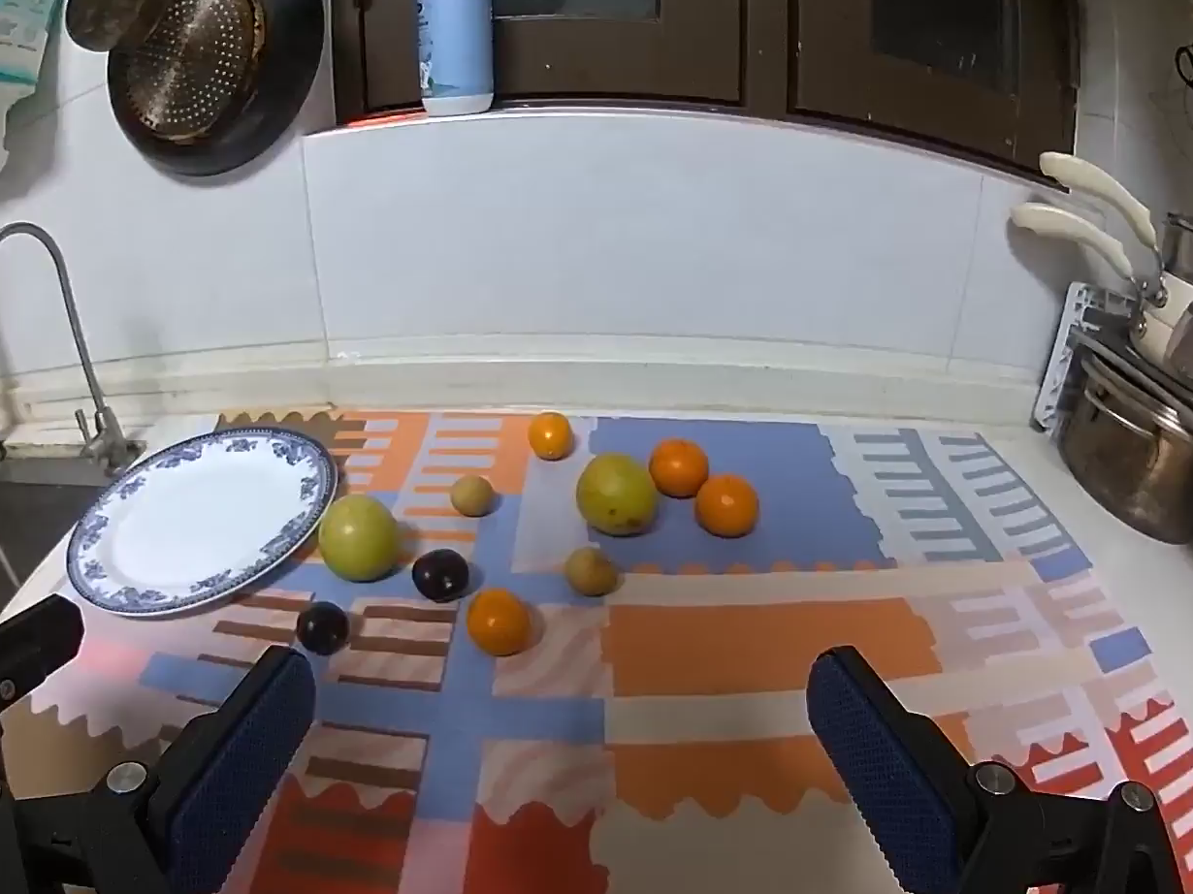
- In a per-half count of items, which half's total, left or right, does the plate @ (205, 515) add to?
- Left.
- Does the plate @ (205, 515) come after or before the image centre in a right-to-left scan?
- After.
